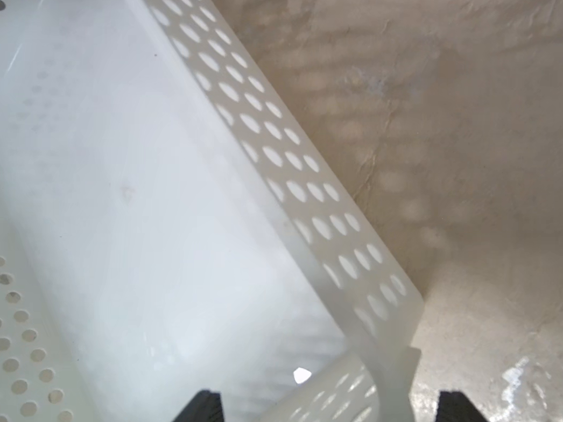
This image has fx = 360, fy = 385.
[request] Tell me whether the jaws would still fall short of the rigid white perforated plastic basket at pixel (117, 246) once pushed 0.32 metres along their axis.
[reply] no
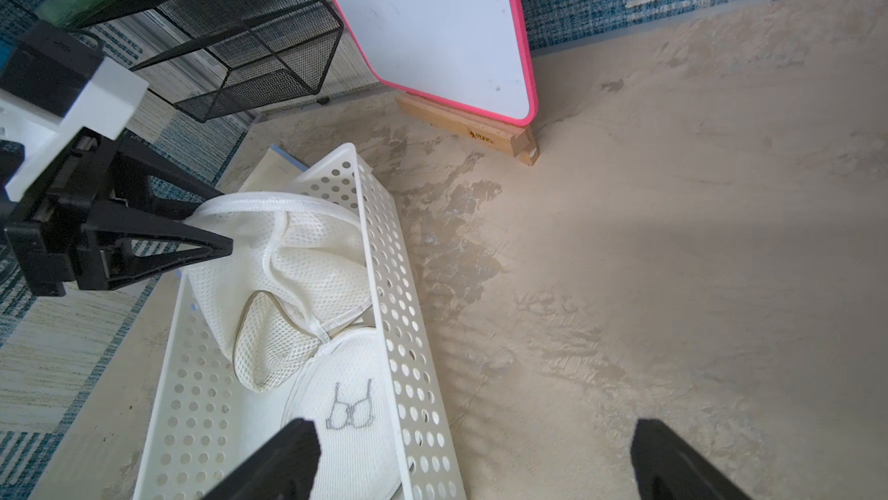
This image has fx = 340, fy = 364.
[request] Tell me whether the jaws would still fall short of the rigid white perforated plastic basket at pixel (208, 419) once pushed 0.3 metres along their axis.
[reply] no
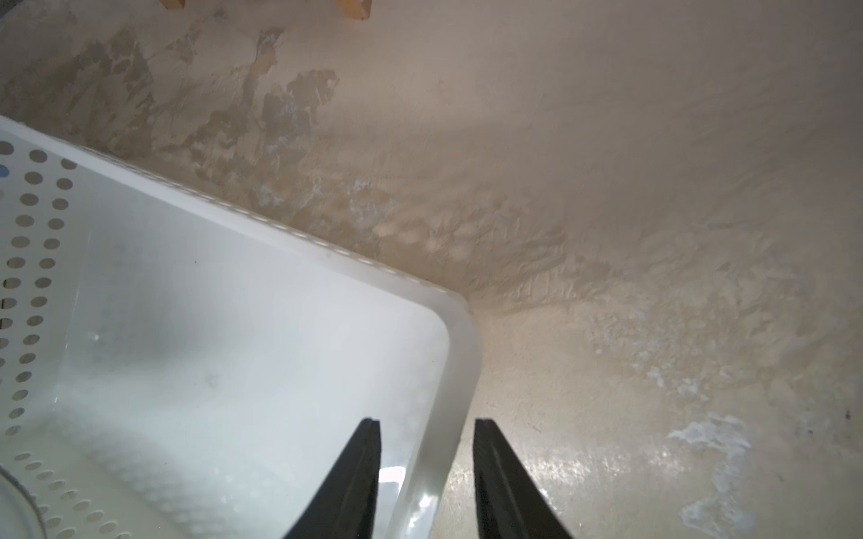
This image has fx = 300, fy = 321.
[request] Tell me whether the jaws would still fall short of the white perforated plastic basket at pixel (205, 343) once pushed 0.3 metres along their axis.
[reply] no
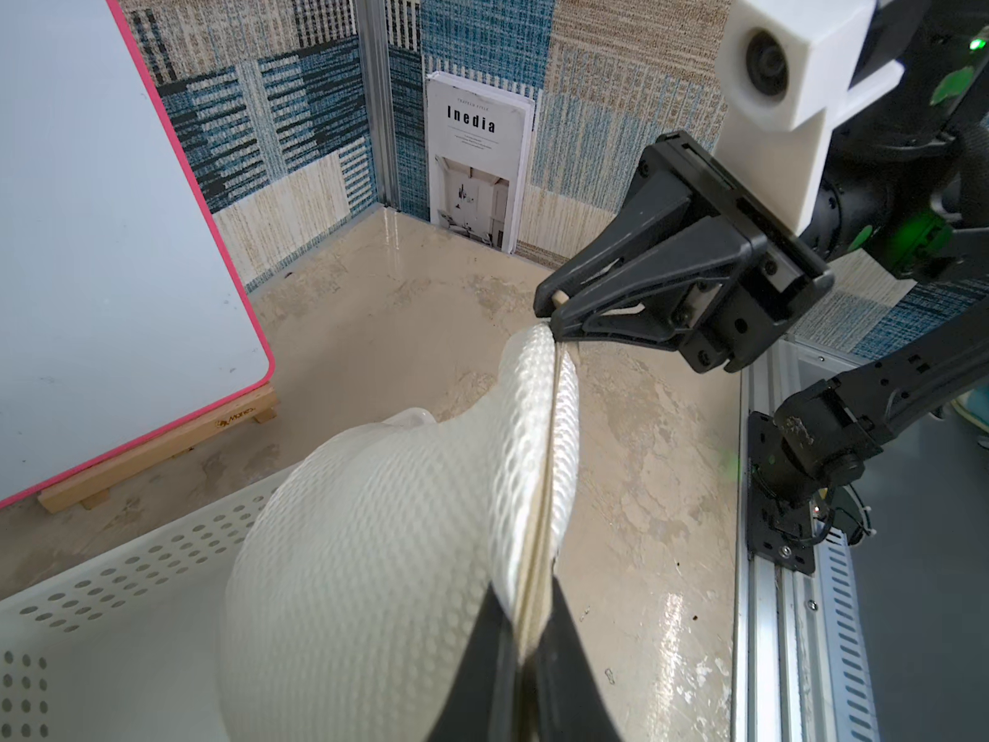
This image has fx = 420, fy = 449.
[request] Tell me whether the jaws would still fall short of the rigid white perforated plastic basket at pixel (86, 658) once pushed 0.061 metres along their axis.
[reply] yes
